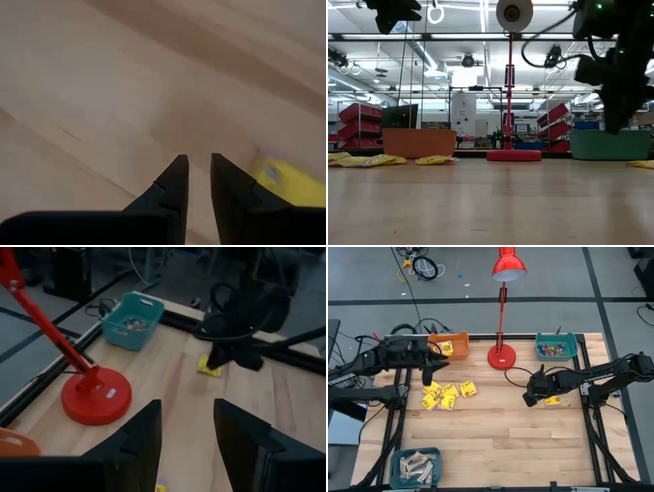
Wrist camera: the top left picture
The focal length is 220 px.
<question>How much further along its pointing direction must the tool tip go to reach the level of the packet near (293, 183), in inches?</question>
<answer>About 1.5 in along the axis.</answer>
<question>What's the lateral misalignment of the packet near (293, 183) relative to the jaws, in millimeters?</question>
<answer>It's 77 mm to the right.</answer>
